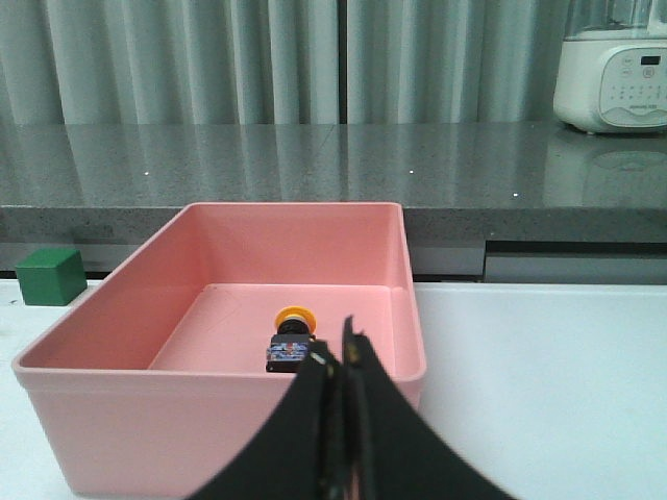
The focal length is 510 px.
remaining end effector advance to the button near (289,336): 28.6 cm.
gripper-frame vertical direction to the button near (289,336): Down.
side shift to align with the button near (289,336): Left 4.0 cm.
